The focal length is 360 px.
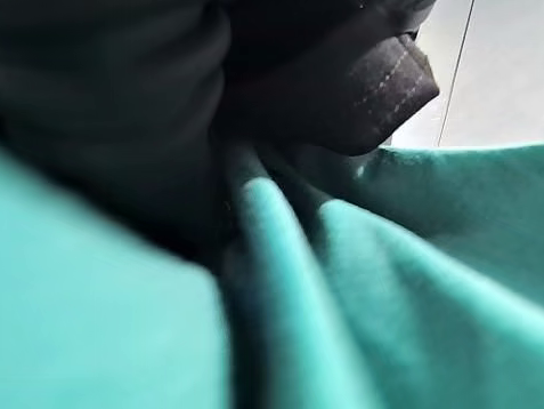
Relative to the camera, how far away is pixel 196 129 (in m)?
0.07

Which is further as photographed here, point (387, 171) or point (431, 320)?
point (387, 171)

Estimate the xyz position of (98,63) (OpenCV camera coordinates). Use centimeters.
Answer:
(-2.5, -2.1, 5.5)

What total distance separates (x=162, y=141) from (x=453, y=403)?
6.8cm

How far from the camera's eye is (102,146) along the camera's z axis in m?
0.06

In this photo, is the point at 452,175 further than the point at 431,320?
Yes

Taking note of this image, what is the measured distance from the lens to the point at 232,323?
62 millimetres

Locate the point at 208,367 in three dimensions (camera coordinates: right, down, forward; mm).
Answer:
(-10, 25, 55)

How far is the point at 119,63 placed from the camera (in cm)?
5.6

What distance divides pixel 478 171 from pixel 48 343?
0.291 ft

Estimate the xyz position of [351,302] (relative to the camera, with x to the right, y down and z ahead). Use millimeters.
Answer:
(14, 18, 64)

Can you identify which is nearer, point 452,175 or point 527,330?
point 527,330

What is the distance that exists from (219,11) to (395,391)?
7.2cm

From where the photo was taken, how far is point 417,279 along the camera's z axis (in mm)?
65

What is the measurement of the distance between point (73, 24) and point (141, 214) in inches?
1.34

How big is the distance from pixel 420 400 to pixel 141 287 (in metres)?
0.05

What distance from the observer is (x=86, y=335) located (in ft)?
0.16

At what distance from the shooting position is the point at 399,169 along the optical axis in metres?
0.09

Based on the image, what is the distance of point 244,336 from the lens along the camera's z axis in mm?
60

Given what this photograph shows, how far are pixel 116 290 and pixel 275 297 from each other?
25 millimetres

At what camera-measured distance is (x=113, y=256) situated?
0.06 metres
